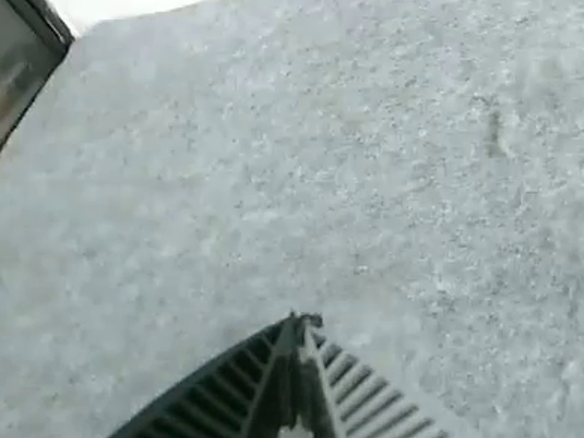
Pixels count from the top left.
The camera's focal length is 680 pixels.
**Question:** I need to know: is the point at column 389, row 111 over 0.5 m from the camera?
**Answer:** No.

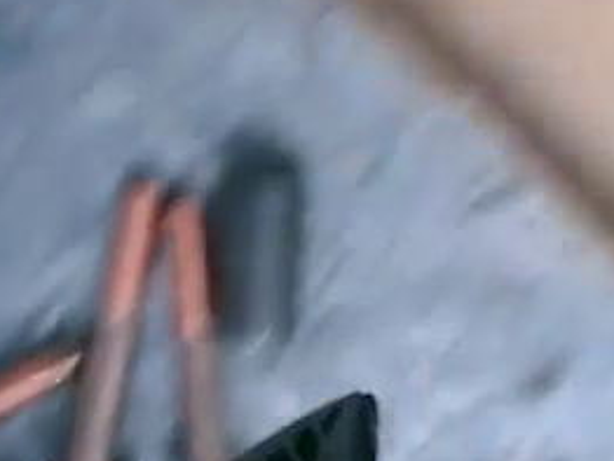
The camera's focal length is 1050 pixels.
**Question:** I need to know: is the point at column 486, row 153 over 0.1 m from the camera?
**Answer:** Yes.

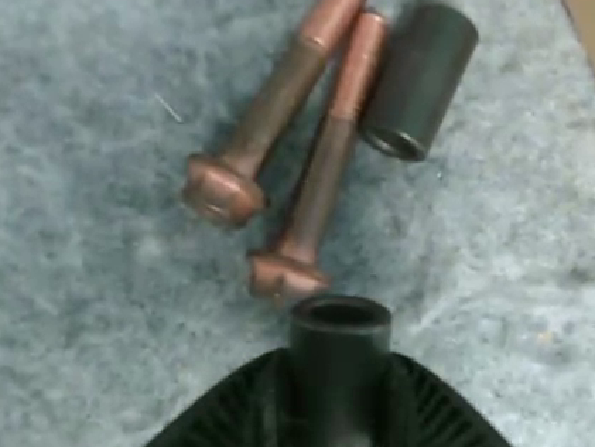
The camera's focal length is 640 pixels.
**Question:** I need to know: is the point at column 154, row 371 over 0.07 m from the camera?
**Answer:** Yes.

